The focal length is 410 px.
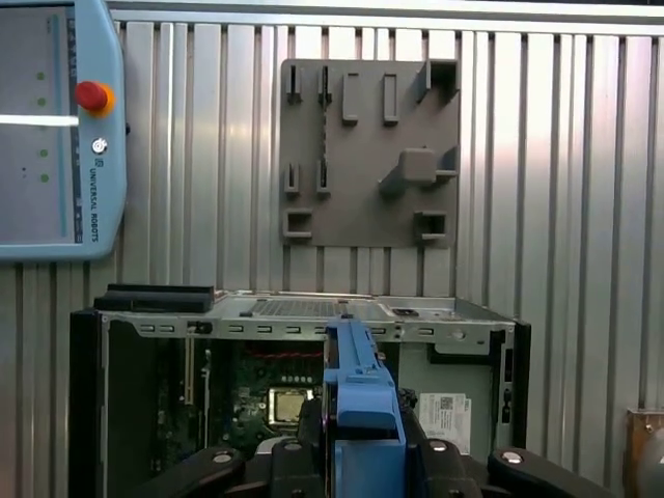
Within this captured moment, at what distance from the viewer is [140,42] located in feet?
1.562

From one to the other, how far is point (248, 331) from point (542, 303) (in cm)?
36.3

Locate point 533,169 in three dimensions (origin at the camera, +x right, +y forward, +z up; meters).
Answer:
(0.243, 0.489, 0.102)

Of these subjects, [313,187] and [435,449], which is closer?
[435,449]

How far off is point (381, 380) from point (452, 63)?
39.8 centimetres

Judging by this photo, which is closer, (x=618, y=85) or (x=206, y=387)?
(x=206, y=387)

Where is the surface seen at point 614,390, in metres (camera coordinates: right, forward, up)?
(0.346, 0.496, -0.166)

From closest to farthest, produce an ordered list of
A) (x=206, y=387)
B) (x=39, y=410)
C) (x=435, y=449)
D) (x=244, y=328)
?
(x=435, y=449) → (x=244, y=328) → (x=206, y=387) → (x=39, y=410)

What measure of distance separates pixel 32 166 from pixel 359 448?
489 mm

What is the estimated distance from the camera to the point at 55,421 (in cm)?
48.9

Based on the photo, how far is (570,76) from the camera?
488 mm

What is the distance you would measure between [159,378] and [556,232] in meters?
0.499

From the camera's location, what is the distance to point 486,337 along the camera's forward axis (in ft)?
1.055

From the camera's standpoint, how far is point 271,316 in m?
0.328

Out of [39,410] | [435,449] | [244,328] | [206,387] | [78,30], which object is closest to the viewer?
[435,449]

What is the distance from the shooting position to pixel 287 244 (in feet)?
1.581

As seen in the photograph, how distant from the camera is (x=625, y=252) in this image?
0.493 m

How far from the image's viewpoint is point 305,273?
484 mm

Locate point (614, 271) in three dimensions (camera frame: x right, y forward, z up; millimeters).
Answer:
(344, 493, -20)

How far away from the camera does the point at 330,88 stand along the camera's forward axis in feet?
1.527

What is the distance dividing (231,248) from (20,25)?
0.328m

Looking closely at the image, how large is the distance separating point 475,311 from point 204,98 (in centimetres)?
38.5
